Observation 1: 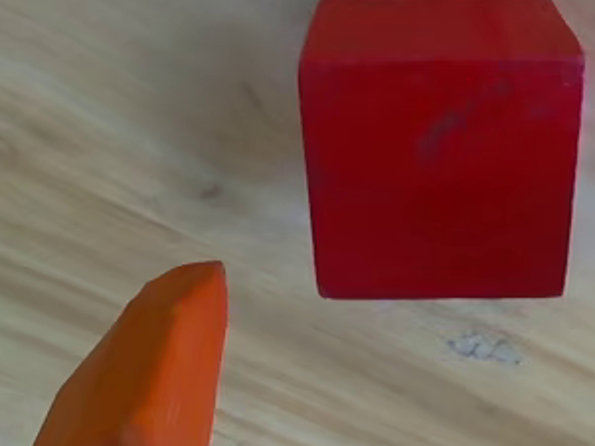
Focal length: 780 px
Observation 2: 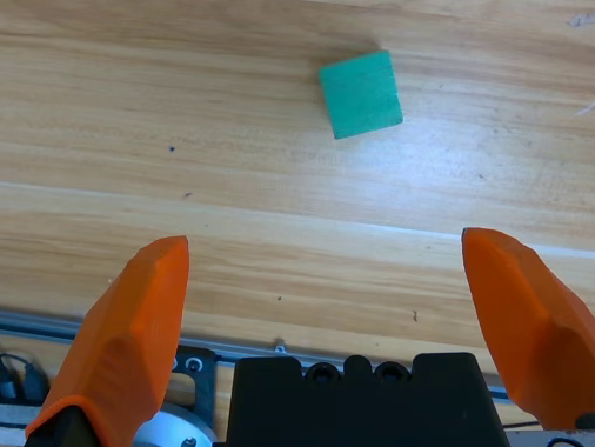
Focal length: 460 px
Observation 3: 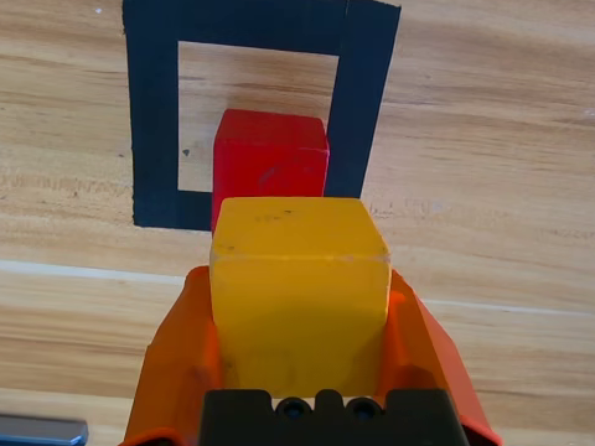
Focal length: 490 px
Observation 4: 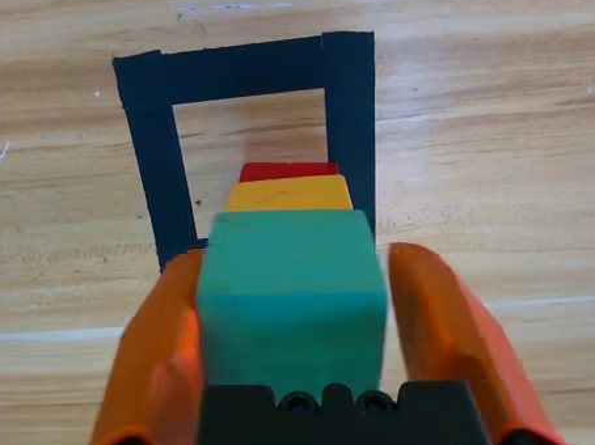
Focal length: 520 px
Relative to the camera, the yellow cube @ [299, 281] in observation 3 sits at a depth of 11.3 cm.
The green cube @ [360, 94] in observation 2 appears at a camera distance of 25.9 cm.
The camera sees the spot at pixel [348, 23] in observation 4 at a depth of 19.9 cm.
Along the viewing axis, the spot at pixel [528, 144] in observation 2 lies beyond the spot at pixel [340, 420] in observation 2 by 23.4 cm.
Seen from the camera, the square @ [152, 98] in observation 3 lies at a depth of 19.9 cm.
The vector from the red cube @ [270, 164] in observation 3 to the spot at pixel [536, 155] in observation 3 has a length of 12.2 cm.
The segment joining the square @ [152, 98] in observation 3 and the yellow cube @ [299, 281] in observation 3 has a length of 12.3 cm.
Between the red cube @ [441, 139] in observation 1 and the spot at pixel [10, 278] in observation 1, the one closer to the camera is the red cube @ [441, 139] in observation 1.
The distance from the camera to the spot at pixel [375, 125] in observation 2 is 26.5 cm.
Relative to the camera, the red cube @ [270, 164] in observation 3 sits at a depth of 16.8 cm.
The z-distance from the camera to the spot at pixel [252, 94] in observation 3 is 20.0 cm.
